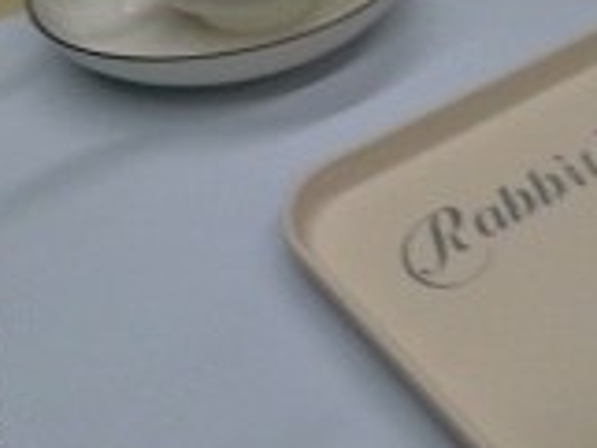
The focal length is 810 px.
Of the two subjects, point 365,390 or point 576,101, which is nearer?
point 365,390

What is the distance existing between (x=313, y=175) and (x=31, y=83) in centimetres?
17.1

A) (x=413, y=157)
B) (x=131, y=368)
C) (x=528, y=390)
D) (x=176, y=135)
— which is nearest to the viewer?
(x=528, y=390)

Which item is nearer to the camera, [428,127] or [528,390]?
[528,390]

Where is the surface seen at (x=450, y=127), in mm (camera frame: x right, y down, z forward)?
(58, -36, 306)

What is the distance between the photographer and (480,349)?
235 millimetres

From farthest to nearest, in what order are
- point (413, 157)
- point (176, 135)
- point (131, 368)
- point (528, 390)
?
point (176, 135) > point (413, 157) > point (131, 368) > point (528, 390)

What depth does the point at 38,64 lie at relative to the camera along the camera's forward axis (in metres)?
0.395

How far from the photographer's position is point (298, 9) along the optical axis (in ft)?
1.179

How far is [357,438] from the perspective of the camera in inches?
8.71

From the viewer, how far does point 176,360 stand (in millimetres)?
250

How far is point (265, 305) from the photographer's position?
263mm

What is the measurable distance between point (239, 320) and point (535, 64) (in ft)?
0.515

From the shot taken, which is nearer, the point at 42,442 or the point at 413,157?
the point at 42,442

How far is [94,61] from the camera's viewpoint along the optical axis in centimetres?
33.7

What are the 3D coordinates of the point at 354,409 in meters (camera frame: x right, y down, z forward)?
(0.016, 0.054, 0.229)

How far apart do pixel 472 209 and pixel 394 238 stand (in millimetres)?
30

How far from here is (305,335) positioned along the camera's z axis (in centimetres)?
25.1

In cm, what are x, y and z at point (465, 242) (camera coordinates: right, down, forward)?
(5.6, 0.6, 26.7)

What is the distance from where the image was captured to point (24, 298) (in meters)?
0.279

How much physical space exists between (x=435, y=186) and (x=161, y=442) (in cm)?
13.1

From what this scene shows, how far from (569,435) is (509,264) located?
0.064 m

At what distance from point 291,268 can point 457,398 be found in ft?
0.251
